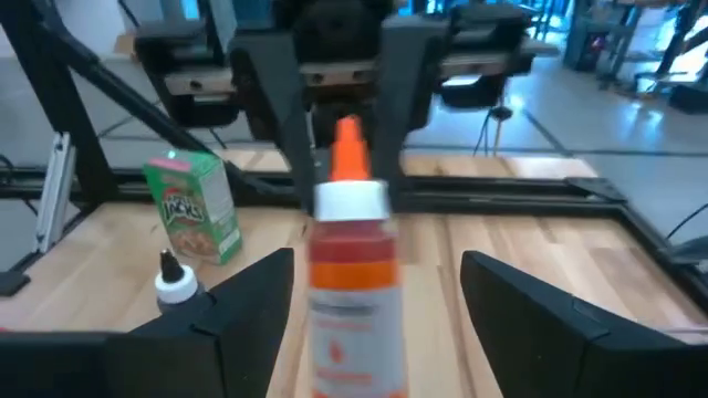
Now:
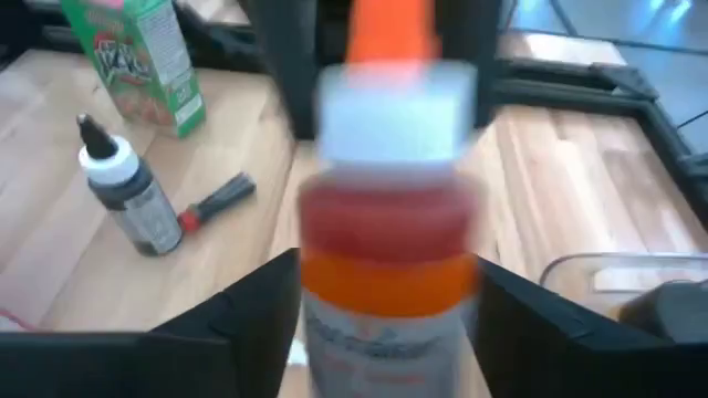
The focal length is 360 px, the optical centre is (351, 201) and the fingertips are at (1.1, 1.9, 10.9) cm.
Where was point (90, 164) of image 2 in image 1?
[163, 286]
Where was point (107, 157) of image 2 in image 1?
[176, 280]
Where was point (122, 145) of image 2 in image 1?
[187, 270]
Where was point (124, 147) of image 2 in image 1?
[188, 272]
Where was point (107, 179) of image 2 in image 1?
[174, 298]
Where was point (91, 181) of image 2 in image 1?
[159, 300]
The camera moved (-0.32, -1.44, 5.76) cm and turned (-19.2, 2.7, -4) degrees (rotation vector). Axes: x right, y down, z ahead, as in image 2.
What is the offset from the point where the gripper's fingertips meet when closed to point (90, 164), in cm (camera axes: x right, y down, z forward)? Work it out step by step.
In image 1: (163, 286)
Lens distortion: small
Without the rotation = (163, 286) rotated by (19.2, -2.7, 4) degrees = (143, 150)
Parallax in x = 143 - 90 = 53 px
Pixels from centre = 143 - 351 = -208 px
Depth = (focal length · move right - pixels from centre · move ahead) / parallax = (360 · (-0.32) - (-208) · 5.76) / 53 = (-115.2 - (-1198.08)) / 53 = 1082.88 / 53 = 20.4 cm
Right of the camera ≈ -15.0 cm
Down from the camera ≈ -2.1 cm
Offset = (right, down, depth) - fingertips = (-15.0, -2.1, 20.4) - (1.1, 1.9, 10.9) = (-16.1, -4.0, 9.5) cm
Between the fingers? no
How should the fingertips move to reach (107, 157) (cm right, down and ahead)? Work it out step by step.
In image 1: (176, 280)
Lens distortion: small
Without the rotation = (176, 280) rotated by (19.2, -2.7, 4) degrees = (156, 145)
Parallax in x = 156 - 107 = 49 px
Pixels from centre = 156 - 351 = -195 px
Depth = (focal length · move right - pixels from centre · move ahead) / parallax = (360 · (-0.32) - (-195) · 5.76) / 49 = (-115.2 - (-1123.2)) / 49 = 1008 / 49 = 20.6 cm
Right of the camera ≈ -14.1 cm
Down from the camera ≈ -2.5 cm
Offset = (right, down, depth) - fingertips = (-14.1, -2.5, 20.6) - (1.1, 1.9, 10.9) = (-15.2, -4.4, 9.7) cm
Between the fingers? no
